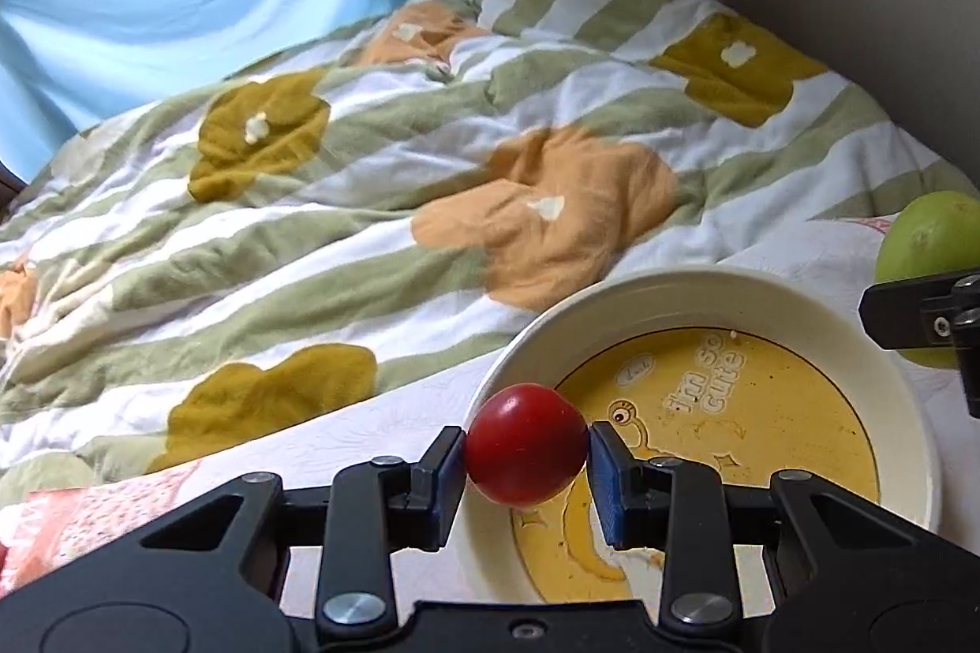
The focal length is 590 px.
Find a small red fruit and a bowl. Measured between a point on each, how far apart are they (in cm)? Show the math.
Small red fruit: at (528, 443), depth ≈ 13.8 cm
Bowl: at (903, 395), depth ≈ 21.0 cm
Difference in the image plane ≈ 15.8 cm
Depth difference = 21.0 - 13.8 = 7.2 cm
Straight-line distance = sqrt(difference in the image plane^2 + depth difference^2) = sqrt(15.8^2 + 7.2^2) = 17.4 cm
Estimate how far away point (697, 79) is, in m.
0.725
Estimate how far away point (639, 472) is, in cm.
10.9
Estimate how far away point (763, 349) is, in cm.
26.4
